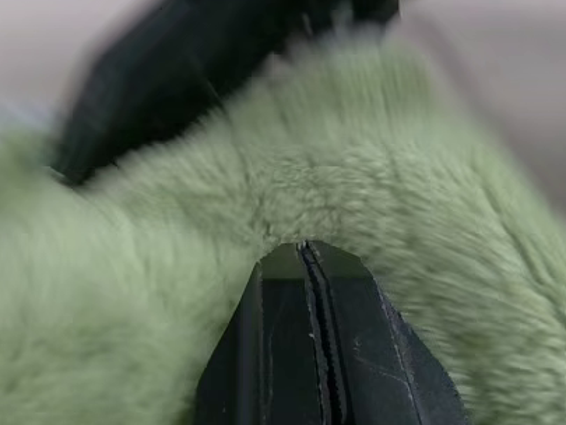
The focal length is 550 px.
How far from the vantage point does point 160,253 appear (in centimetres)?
10.3

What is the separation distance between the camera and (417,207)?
0.337 feet

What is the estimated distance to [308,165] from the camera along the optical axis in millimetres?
121

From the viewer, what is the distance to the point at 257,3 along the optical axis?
4.99 inches

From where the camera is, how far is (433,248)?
9.5cm

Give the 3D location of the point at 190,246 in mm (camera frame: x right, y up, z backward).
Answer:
(-18, -7, -106)

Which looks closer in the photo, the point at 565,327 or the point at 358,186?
the point at 565,327

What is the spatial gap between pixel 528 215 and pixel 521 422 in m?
0.037

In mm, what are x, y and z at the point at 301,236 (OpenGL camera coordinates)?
(3, -5, -107)

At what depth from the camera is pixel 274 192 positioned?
117 millimetres

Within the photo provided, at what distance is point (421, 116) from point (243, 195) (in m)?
0.046

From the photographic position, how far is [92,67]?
0.116 metres

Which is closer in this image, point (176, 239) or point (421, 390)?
point (421, 390)

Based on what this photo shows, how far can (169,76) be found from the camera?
0.117m

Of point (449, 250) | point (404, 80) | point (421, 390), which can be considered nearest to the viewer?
point (421, 390)

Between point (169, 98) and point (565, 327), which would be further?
point (169, 98)

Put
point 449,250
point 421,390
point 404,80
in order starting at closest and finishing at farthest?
point 421,390 < point 449,250 < point 404,80

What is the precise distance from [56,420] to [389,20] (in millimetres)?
116

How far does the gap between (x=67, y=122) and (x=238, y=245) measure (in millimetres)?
50

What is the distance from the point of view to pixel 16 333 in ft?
0.259

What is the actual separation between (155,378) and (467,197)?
0.062 m

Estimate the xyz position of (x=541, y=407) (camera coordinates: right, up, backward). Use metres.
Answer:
(0.034, -0.026, -0.075)

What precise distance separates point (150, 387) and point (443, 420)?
3.9 cm
